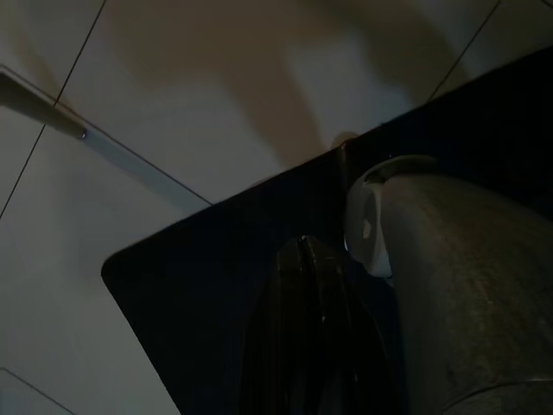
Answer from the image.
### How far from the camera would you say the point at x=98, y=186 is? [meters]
Approx. 0.640 m

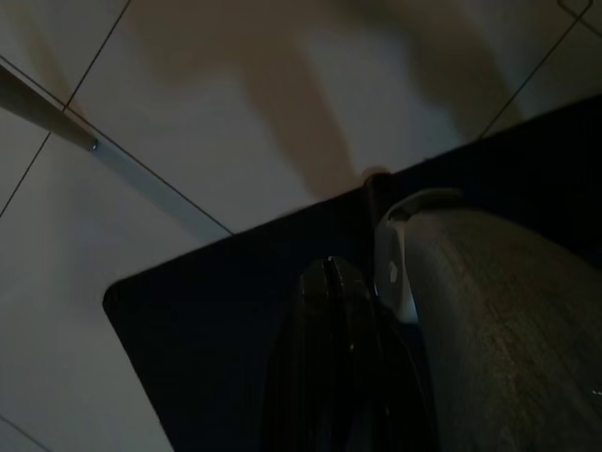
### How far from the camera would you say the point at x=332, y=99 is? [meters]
Approx. 0.584 m

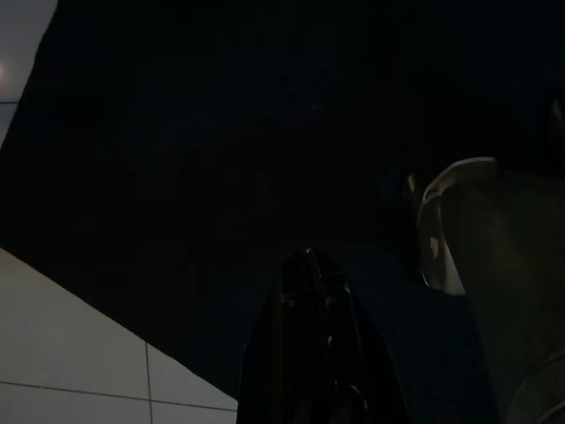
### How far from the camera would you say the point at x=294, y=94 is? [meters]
Approx. 0.600 m

